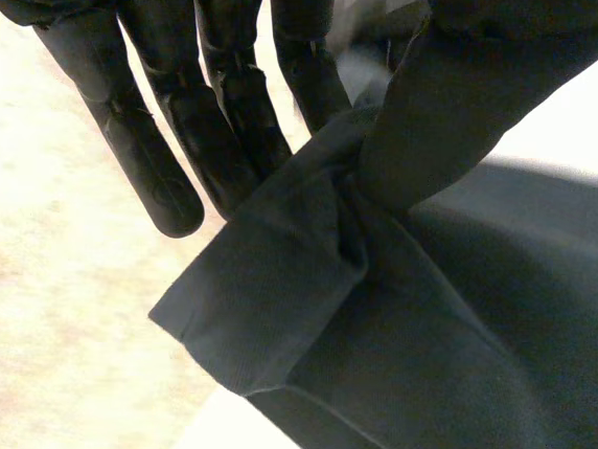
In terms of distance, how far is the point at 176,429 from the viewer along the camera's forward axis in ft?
2.259

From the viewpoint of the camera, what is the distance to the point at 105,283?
0.647m

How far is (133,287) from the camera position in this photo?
0.666m

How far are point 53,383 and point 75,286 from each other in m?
0.150

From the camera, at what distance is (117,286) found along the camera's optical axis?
2.150ft

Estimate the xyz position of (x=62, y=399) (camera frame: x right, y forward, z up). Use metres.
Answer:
(-0.364, 0.611, -0.268)

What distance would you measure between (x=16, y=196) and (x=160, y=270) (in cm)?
24.1

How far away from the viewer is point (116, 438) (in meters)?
0.645

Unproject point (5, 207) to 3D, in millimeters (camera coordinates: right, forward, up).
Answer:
(-432, 586, 25)

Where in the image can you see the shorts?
(390,331)

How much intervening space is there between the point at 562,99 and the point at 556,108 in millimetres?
21

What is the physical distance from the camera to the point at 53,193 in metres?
0.617

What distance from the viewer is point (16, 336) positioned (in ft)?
1.924

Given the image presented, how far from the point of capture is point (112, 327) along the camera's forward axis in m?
0.649

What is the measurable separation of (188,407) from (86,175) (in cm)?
42.6
